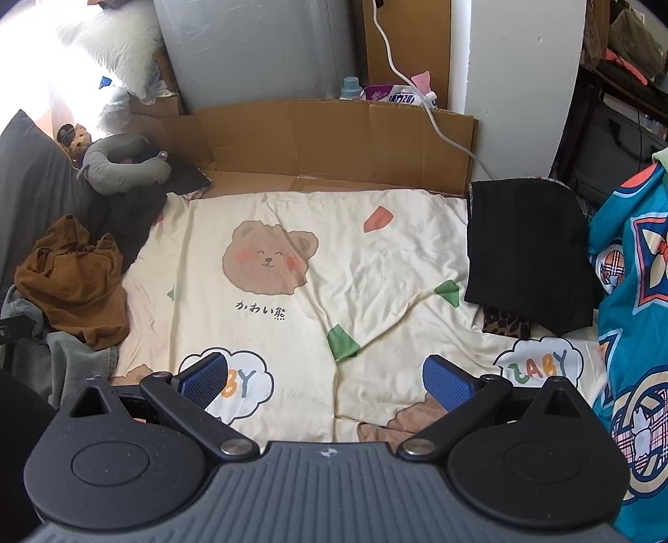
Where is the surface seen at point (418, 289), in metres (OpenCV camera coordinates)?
(0.158, 0.010, 0.541)

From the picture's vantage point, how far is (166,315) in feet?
1.850

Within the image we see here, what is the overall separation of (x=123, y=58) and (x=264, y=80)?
1.379 feet

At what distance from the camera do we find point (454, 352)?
1.526 feet

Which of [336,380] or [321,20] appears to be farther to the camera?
[321,20]

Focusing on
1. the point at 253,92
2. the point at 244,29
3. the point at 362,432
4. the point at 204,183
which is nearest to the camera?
the point at 362,432

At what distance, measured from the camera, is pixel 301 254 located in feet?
2.010

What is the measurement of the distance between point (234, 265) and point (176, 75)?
611 millimetres

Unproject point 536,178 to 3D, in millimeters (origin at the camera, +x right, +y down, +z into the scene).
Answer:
(445, -226, 536)

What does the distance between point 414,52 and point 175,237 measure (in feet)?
2.668

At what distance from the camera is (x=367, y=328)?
1.676 feet

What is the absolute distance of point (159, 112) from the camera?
0.718 meters

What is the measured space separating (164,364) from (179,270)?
213 millimetres

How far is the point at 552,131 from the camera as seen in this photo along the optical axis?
19.14 inches

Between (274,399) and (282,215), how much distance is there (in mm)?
404

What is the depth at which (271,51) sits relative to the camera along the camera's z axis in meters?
0.579

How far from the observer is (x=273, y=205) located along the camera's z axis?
707 millimetres

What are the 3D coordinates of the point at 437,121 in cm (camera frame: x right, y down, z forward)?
(22.0, -33.3, 55.2)

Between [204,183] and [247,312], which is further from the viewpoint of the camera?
[204,183]

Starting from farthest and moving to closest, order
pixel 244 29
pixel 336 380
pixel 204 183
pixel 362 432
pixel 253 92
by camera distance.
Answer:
1. pixel 204 183
2. pixel 253 92
3. pixel 244 29
4. pixel 336 380
5. pixel 362 432

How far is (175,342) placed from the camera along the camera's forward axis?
52.8cm

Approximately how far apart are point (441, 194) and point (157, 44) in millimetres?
886
